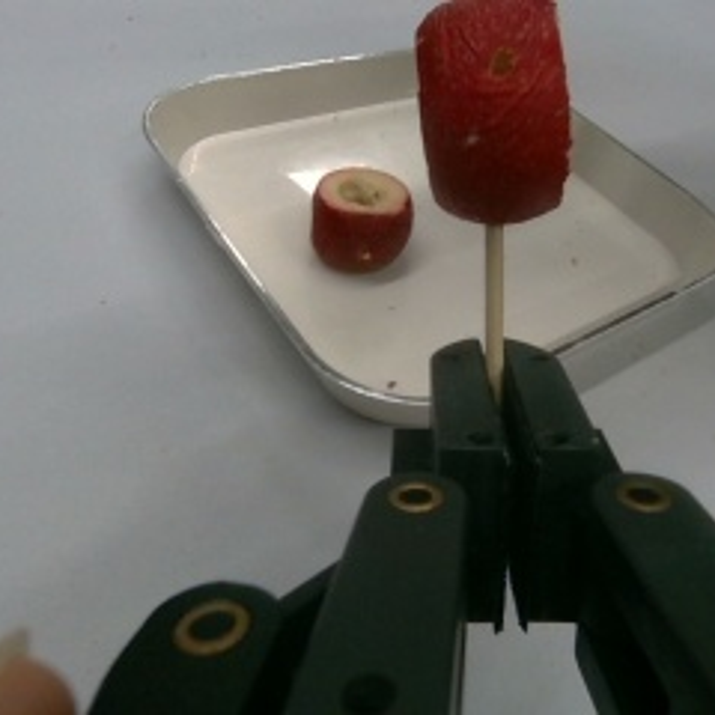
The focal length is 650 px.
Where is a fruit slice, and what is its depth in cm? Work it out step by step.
Pixel: (361, 204)
Endpoints: (315, 217), (413, 224)
Size in the image = √((413 − 315)² + (224 − 217)²) = 98 px
Physical size ≈ 2.8 cm
Depth = focal length × physical size / size in the image = 650 × 2.8 / 98 = 18.6 cm
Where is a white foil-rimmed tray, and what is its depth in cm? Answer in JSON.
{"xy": [618, 260], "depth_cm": 21.7}
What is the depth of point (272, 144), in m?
0.226
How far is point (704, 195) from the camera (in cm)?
26.1
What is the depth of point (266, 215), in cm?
20.0
